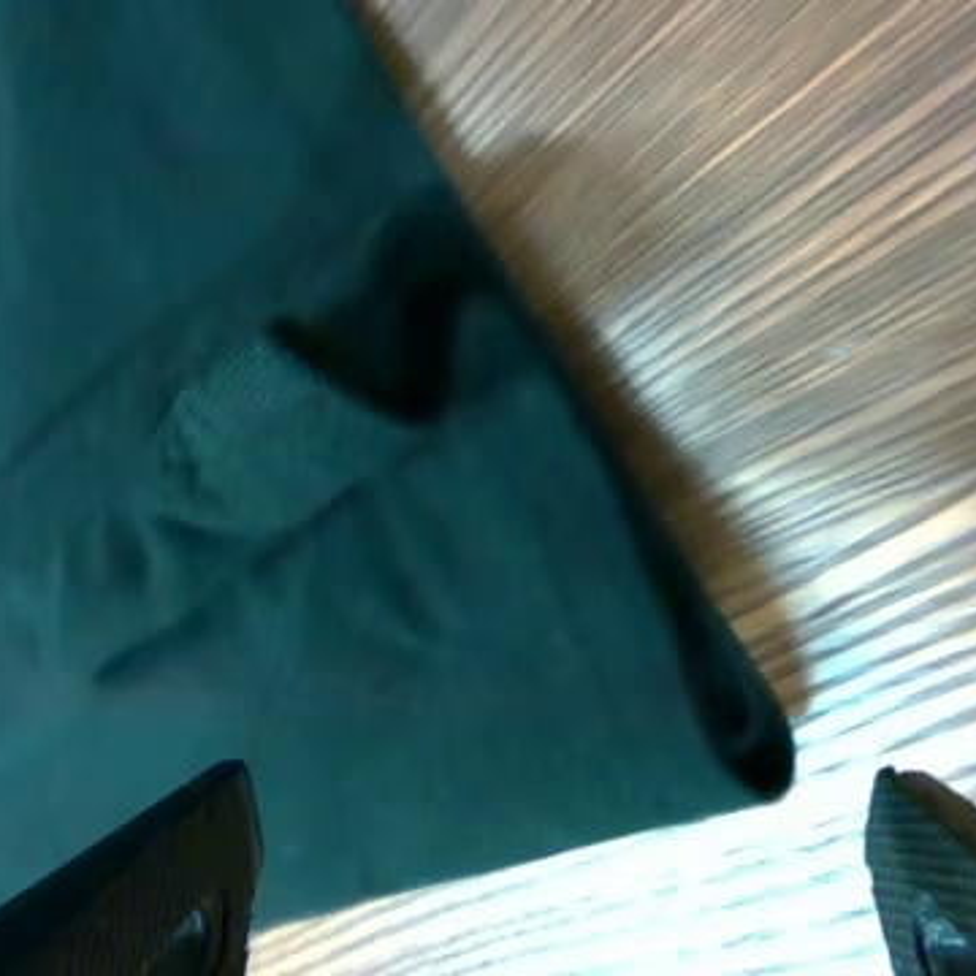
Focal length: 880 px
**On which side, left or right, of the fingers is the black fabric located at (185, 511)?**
left

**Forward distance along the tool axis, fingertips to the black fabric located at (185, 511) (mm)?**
roughly 76 mm

